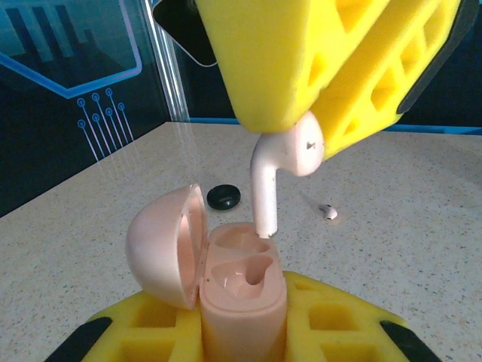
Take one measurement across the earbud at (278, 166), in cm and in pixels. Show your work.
True size ≈ 2.6 cm
Opposite edges: (252, 207), (314, 114)
Apparent size = √((314 - 252)² + (207 - 114)²) = 112 px
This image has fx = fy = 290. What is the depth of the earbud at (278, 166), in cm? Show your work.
Depth = focal length · true size / apparent size = 290 · 2.6 / 112 = 6.7 cm
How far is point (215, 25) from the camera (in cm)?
6.3
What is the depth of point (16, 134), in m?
0.498
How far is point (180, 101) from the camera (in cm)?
81.1
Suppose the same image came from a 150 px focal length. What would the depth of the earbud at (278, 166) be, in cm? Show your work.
Depth = focal length · true size / apparent size = 150 · 2.6 / 112 = 3.5 cm
